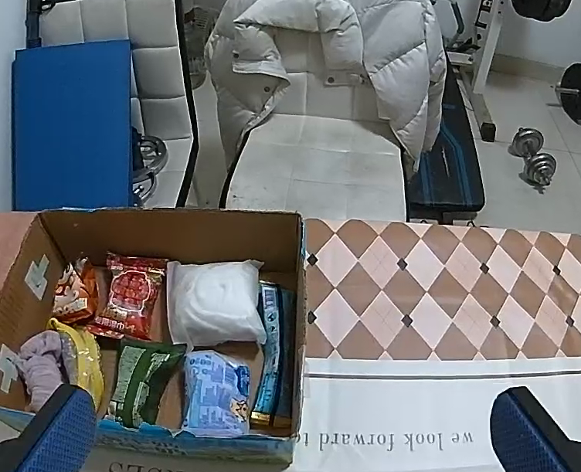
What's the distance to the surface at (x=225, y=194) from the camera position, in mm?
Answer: 1139
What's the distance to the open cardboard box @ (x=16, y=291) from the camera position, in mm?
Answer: 508
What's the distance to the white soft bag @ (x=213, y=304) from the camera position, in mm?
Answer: 523
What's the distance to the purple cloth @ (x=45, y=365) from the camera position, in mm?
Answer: 487
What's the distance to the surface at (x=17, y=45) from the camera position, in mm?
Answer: 993
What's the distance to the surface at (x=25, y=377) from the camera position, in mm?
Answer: 479
